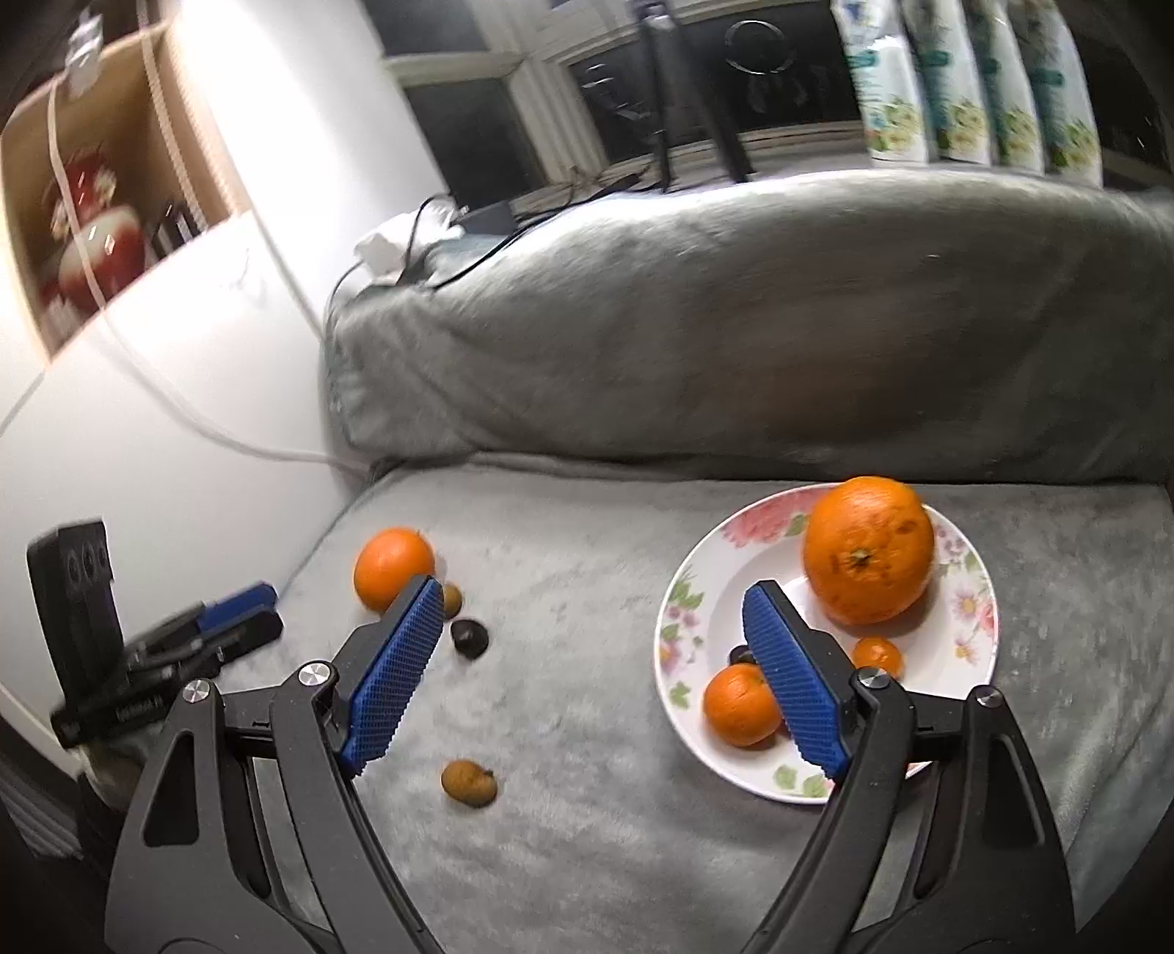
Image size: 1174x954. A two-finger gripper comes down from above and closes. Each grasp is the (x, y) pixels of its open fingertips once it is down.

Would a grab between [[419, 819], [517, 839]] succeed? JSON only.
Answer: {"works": false, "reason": "misses"}

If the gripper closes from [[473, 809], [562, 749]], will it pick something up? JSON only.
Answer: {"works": false, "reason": "finger_hits_object"}

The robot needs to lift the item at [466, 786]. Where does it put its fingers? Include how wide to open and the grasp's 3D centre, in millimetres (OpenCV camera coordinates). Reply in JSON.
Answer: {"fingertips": [[460, 820], [489, 750]], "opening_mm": 48, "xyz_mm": [-63, 179, 198]}

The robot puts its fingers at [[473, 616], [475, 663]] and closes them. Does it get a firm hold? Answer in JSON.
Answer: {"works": true}

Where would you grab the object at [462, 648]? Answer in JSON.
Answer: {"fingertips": [[449, 664], [495, 616]]}

